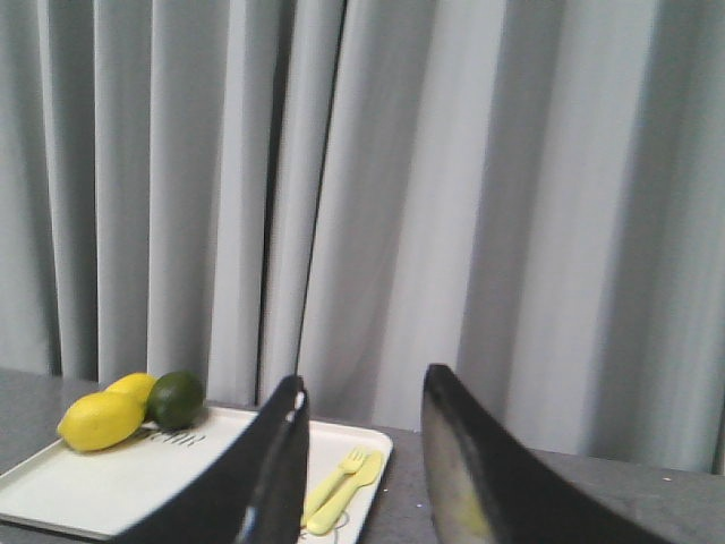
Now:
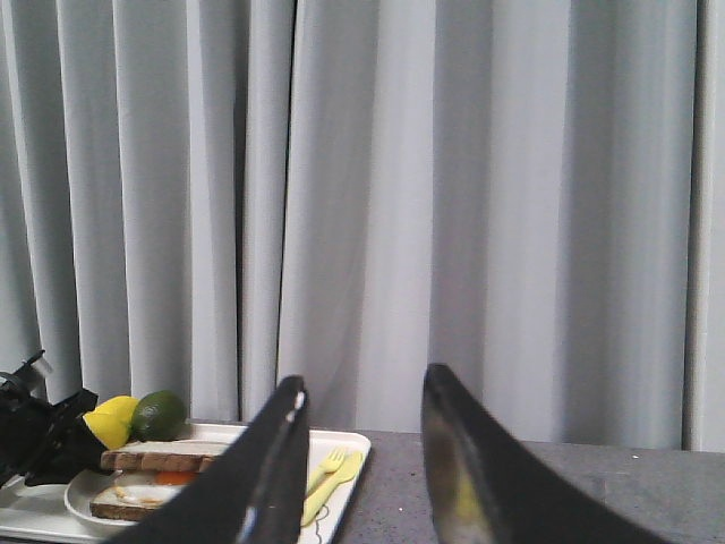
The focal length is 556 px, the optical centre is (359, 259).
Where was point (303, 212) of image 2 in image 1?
[335, 198]
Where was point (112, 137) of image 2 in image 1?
[140, 104]
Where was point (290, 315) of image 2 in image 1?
[315, 304]
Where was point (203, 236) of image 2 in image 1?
[229, 215]
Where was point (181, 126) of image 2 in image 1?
[212, 97]
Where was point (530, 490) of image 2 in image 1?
on the gripper
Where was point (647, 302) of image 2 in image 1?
[695, 318]
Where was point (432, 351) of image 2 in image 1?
[461, 349]
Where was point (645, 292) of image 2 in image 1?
[693, 308]
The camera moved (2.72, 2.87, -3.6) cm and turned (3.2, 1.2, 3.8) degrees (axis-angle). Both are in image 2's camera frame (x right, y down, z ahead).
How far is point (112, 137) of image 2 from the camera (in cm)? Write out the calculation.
Match in image 1: (140, 104)
Lens distortion: small
With the camera's turn undone = (140, 104) rotated by (-3.2, -1.2, -3.8) degrees = (121, 151)
Shift in y = 151 - 137 = 14 px
Pixels from centre = 151 - 259 = -108 px
Depth = (focal length · move down - pixels from centre · move ahead) / shift = (556 · 2.87 - (-108) · (-3.6)) / 14 = (1595.72 - 388.8) / 14 = 1206.92 / 14 = 86.2 cm
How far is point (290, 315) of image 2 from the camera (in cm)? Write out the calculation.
Match in image 1: (315, 304)
Lens distortion: small
With the camera's turn undone = (315, 304) rotated by (-3.2, -1.2, -3.8) degrees = (307, 339)
Shift in y = 339 - 315 = 24 px
Pixels from centre = 339 - 259 = 80 px
Depth = (focal length · move down - pixels from centre · move ahead) / shift = (556 · 2.87 - 80 · (-3.6)) / 24 = (1595.72 - (-288)) / 24 = 1883.72 / 24 = 78.5 cm
